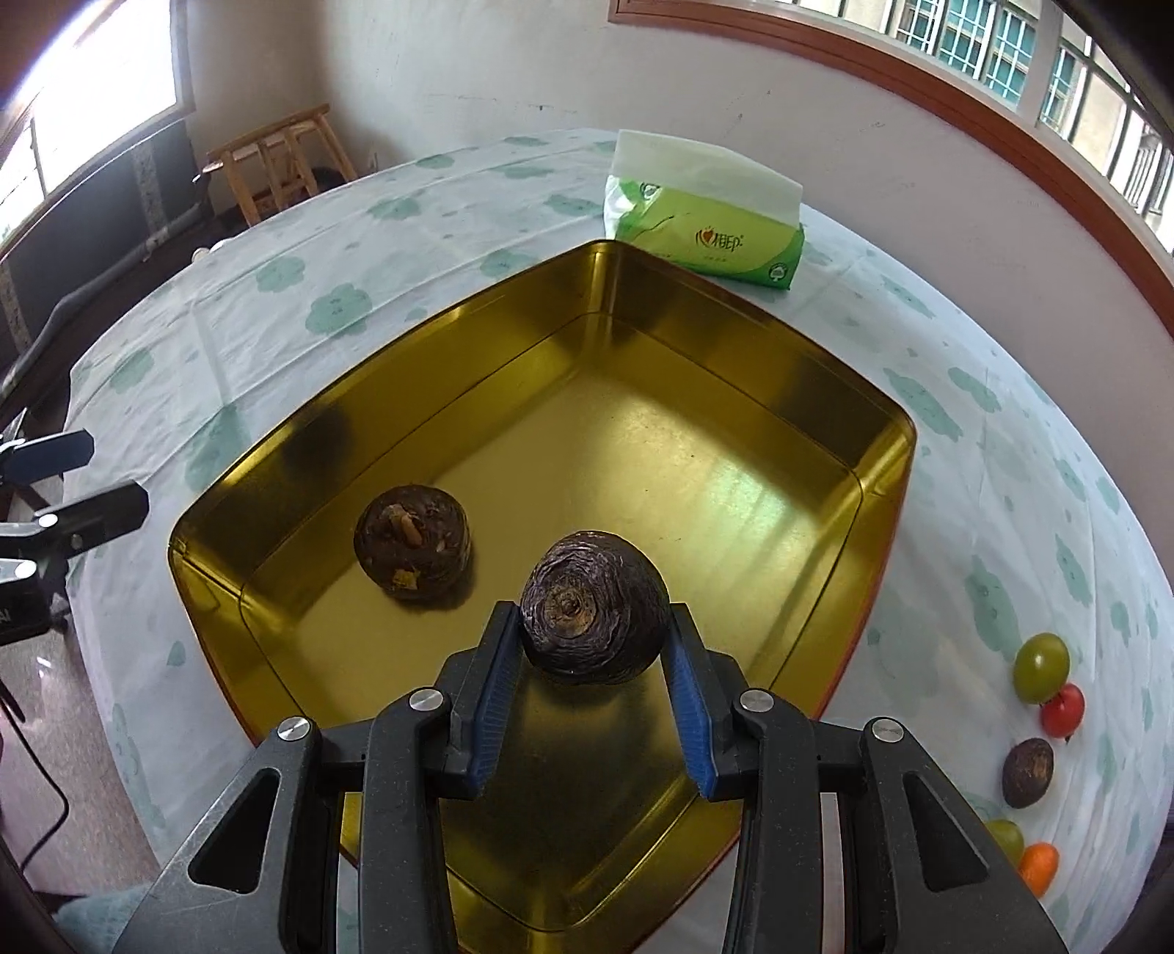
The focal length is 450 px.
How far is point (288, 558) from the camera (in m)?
0.149
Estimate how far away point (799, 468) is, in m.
0.195
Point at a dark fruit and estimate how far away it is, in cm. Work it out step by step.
Location: (596, 617)
Endpoints: (594, 530), (597, 683)
Span in pixels = √((597 − 594)² + (683 − 530)²) = 153 px
Actual span ≈ 3.9 cm
Distance from the camera = focal length × actual span / span in pixels = 450 × 3.9 / 153 = 11.5 cm
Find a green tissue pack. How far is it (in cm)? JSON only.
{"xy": [703, 207], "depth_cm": 23.8}
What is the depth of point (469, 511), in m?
0.169
